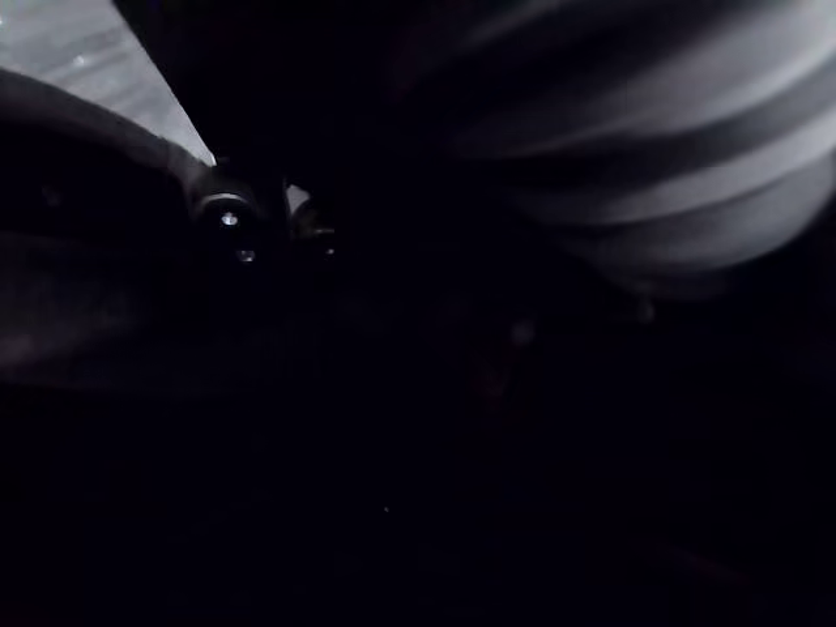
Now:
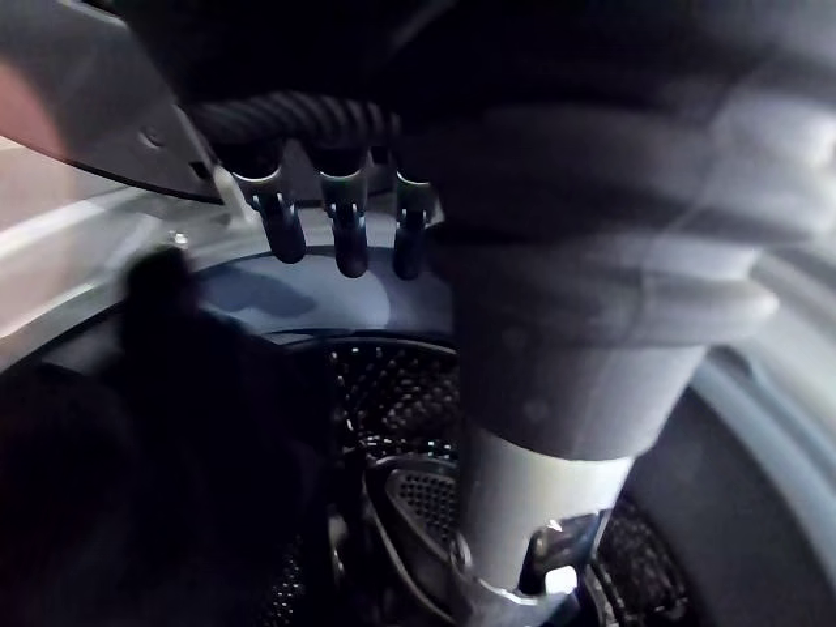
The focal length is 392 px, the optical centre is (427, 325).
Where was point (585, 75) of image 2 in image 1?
on the gripper
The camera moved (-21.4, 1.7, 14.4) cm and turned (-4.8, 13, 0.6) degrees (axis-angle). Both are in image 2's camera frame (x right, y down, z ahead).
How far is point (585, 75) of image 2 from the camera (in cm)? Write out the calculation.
Same point in image 1: it moves with the camera, so can't triangulate
Depth by eye ~ 4.5 cm
